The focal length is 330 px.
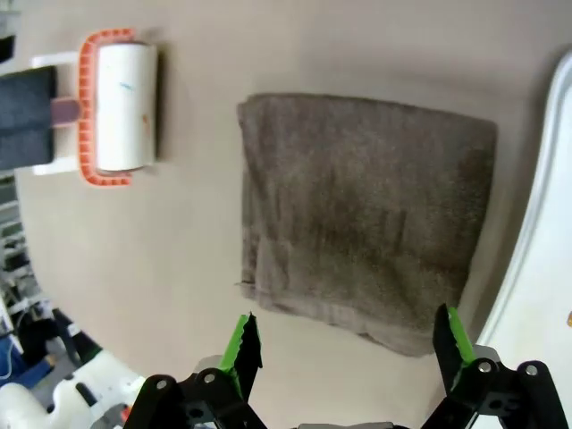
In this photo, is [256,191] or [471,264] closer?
[471,264]

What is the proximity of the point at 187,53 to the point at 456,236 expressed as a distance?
240 mm

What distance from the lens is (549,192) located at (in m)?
0.144

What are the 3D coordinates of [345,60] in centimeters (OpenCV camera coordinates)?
(4.0, -10.2, 18.3)

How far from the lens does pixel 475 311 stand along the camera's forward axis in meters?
0.185

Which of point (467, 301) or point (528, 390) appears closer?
point (528, 390)

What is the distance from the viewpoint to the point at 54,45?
329 millimetres

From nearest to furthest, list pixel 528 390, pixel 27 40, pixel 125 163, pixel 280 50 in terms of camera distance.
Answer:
pixel 528 390 → pixel 280 50 → pixel 125 163 → pixel 27 40

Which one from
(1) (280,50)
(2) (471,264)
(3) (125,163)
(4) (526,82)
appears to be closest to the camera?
(4) (526,82)

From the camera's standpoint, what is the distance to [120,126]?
0.229m

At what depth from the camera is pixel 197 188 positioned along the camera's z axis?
0.870ft

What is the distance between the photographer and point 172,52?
24.0cm

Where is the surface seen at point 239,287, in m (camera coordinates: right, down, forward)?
(-0.036, 0.054, 0.274)

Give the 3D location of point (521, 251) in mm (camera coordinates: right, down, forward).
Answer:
(128, 15, 141)

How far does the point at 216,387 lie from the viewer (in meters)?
0.089

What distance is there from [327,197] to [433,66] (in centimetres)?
10.5

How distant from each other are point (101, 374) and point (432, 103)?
0.718 m

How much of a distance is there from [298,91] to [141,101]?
0.128 m

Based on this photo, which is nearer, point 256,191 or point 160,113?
point 256,191

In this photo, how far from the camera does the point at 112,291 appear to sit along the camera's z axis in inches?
15.38

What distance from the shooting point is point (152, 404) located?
0.262 ft

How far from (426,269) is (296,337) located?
12.8 cm

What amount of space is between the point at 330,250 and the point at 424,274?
0.063 metres
